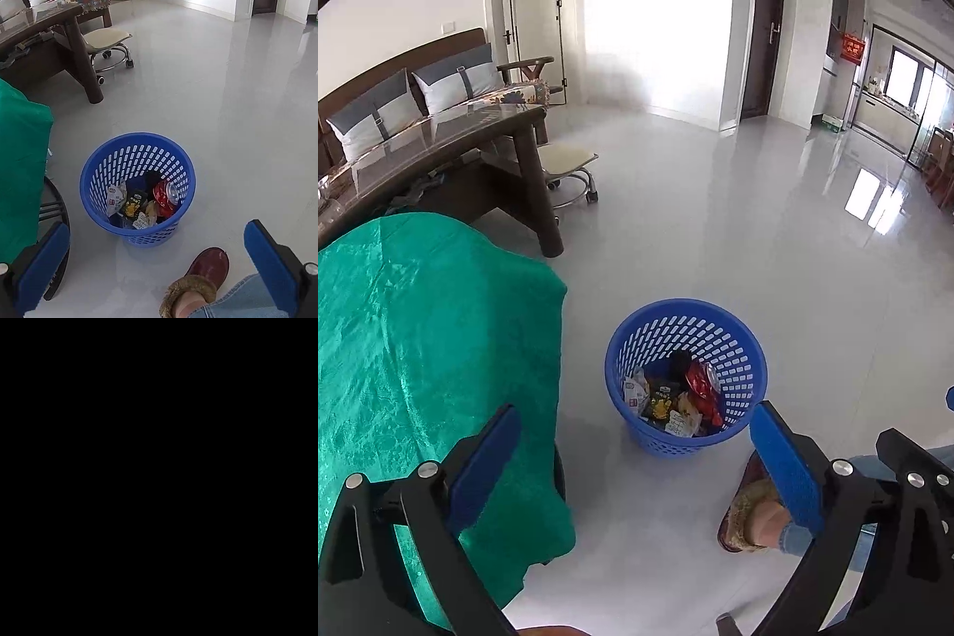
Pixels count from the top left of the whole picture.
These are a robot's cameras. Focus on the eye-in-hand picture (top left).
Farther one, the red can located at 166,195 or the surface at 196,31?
surface at 196,31
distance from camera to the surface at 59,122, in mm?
920
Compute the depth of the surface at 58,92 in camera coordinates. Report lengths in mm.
1060
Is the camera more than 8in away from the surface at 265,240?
No.
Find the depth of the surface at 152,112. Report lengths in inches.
36.5
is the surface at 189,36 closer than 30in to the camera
No.
